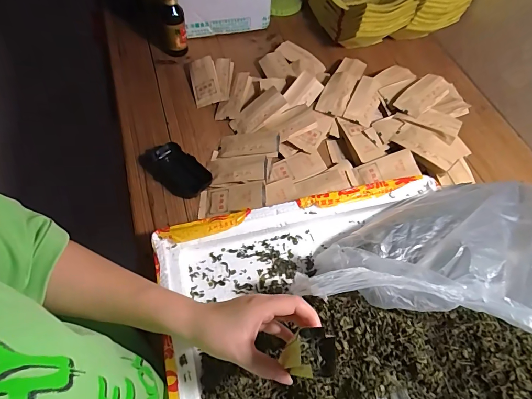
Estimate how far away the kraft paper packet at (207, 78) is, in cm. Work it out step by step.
Endpoints: (199, 59), (210, 105)
Real span ~ 9.5 cm
Span in the image = sqrt((210 - 199)**2 + (105 - 59)**2) = 47 px
Focal length ~ 340 px
Depth = focal length * real span / span in the image = 340 * 9.5 / 47 = 68.7 cm
